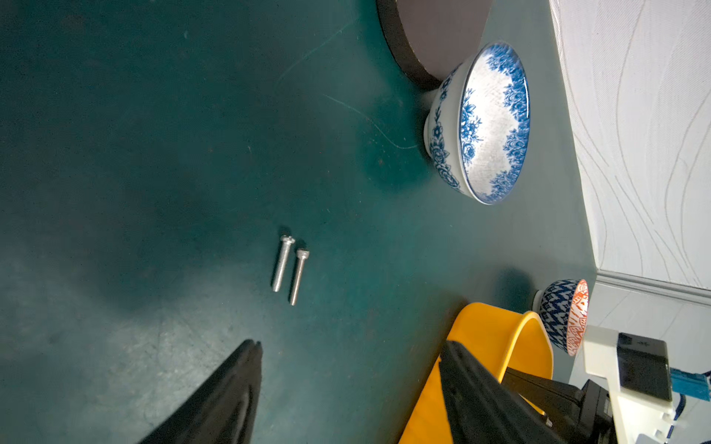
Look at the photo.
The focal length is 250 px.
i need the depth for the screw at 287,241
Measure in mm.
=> 152
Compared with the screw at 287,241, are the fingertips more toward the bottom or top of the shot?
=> bottom
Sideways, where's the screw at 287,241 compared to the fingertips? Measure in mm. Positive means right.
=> -40
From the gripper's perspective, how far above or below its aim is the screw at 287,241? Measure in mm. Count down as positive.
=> -6
